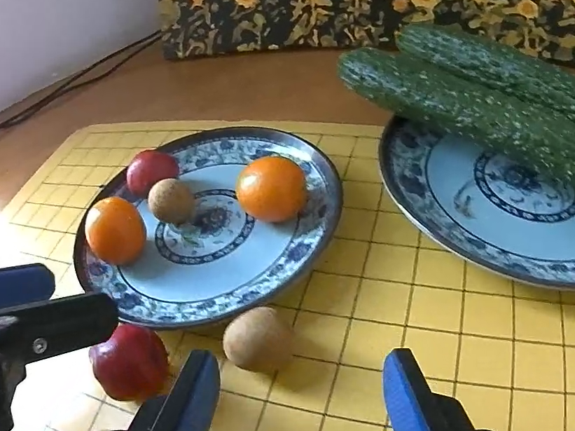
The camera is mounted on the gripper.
gripper aperture needed for the big orange at (x=273, y=184)? 3.5 cm
Give me the range from the camera to the big orange at (x=273, y=184). 20.3 cm
Report the depth value at the fruit plate at (x=206, y=269). 20.8 cm
Work out how far the fruit plate at (x=206, y=269) is from the blue-patterned plate at (x=522, y=225). 16.0 cm
